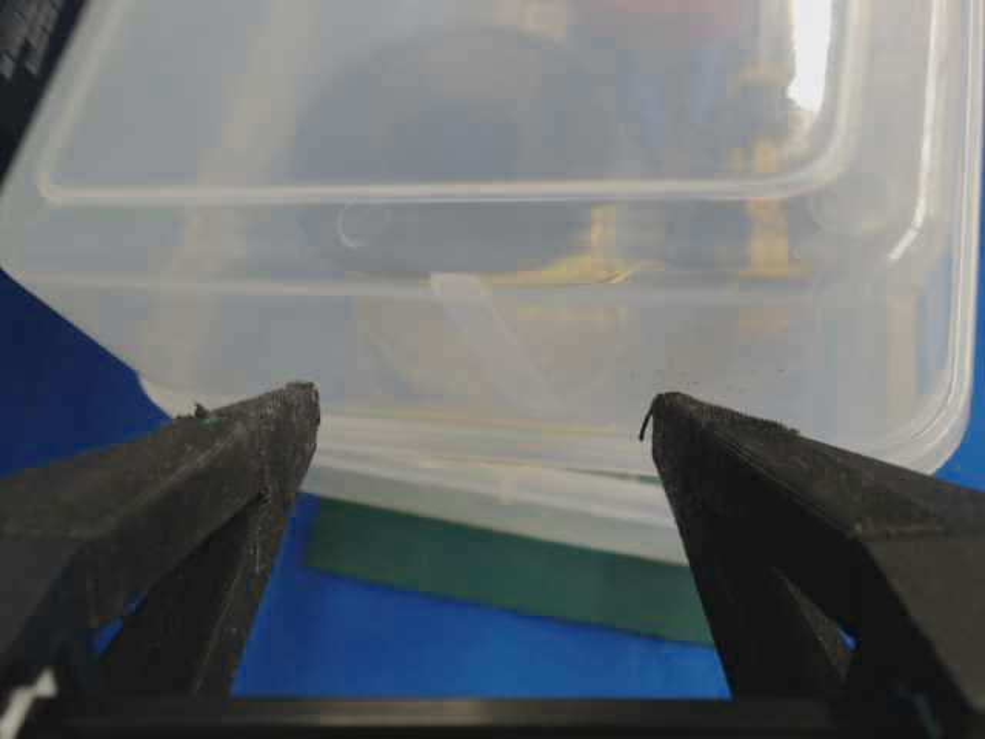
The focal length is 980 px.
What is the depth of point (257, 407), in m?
0.142
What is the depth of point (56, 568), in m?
0.090
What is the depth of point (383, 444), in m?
0.238
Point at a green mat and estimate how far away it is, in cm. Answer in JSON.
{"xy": [508, 562], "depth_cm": 29.3}
